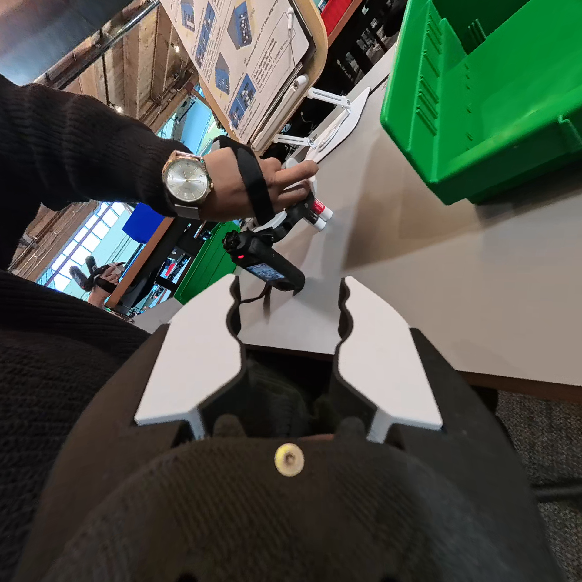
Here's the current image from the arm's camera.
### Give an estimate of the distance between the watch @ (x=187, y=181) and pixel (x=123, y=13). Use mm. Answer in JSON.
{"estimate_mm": 6029}

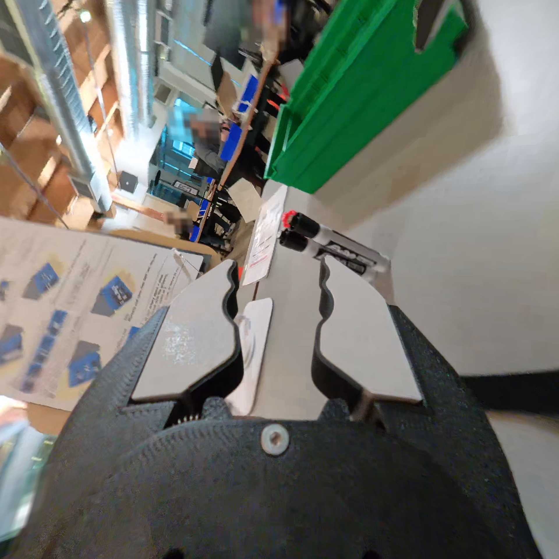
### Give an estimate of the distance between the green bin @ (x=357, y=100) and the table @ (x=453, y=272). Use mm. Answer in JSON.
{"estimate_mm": 249}

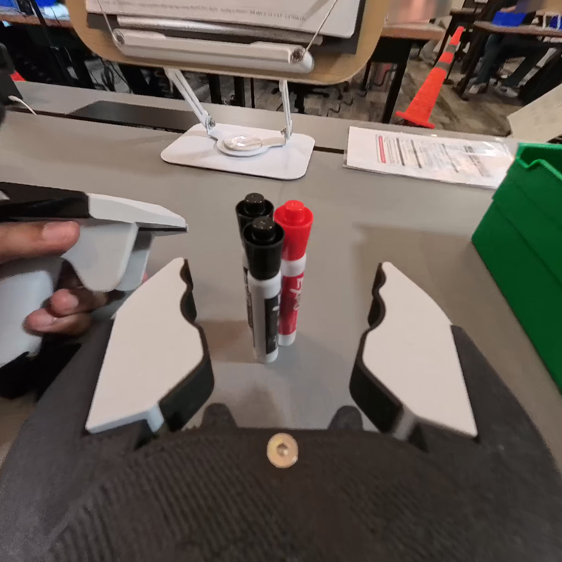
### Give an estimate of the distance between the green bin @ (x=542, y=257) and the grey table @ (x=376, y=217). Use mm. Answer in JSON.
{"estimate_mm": 158}

